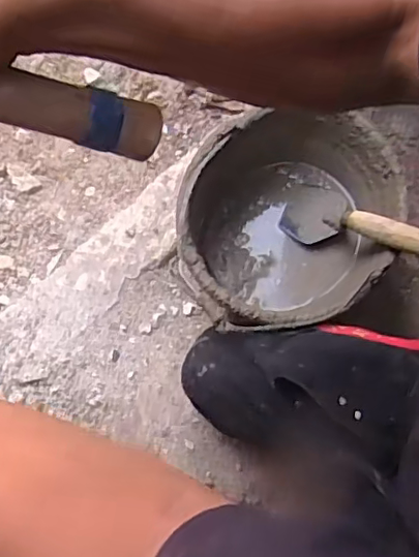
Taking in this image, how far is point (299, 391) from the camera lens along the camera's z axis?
25.51 inches

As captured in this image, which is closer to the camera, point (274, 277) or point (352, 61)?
point (352, 61)

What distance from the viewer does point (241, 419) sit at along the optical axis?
0.708 m

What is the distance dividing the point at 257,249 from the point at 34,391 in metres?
0.353

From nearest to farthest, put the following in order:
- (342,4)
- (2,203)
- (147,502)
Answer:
(147,502), (342,4), (2,203)

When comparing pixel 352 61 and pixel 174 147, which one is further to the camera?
pixel 174 147

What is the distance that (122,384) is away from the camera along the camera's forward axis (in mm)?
838

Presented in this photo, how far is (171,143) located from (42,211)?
229 millimetres

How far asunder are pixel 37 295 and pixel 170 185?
0.257m

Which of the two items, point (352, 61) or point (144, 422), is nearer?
point (352, 61)

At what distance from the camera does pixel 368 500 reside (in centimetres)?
55.7

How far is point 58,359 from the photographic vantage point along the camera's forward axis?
0.842m

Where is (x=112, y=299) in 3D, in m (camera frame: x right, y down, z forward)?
(-0.138, 0.030, 0.869)

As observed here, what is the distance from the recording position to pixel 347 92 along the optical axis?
0.394 metres

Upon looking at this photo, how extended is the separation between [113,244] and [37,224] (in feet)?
0.437

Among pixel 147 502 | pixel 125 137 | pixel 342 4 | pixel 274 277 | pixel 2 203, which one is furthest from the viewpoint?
pixel 2 203

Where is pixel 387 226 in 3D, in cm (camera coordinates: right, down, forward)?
(21.2, -6.2, 70.8)

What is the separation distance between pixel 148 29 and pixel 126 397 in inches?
23.41

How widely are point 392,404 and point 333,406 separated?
0.061 m

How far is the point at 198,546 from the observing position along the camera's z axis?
11.08 inches

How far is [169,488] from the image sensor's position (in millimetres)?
322

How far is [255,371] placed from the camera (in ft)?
2.252

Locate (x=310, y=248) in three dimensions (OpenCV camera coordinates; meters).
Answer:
(0.137, -0.040, 0.805)
